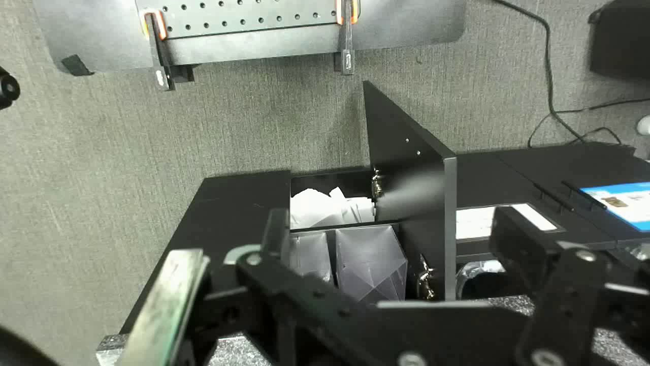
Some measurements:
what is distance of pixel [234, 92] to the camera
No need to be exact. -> The camera is 1.4 meters from pixel [234, 92].
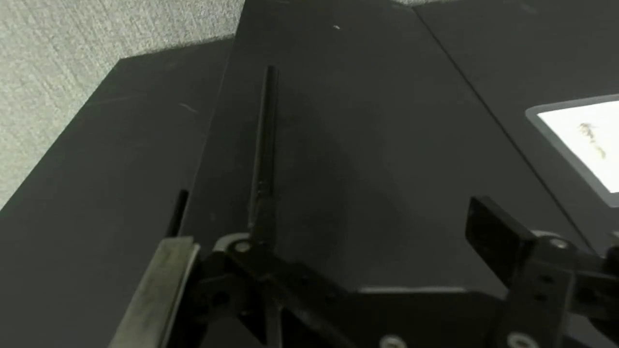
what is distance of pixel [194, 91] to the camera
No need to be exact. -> The camera is 0.6 meters from pixel [194, 91].
